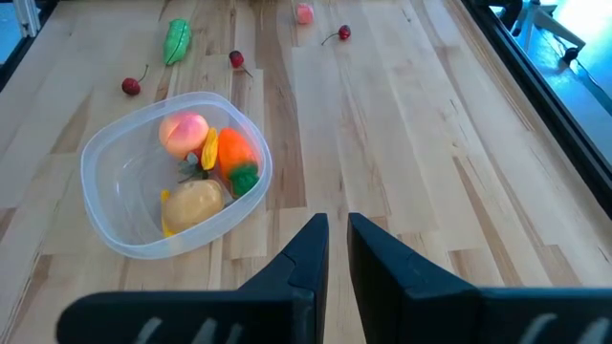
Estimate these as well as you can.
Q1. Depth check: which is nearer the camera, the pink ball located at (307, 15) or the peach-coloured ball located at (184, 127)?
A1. peach-coloured ball

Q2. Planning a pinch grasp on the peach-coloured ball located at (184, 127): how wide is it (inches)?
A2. 2

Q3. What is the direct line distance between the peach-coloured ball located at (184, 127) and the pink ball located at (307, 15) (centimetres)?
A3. 31

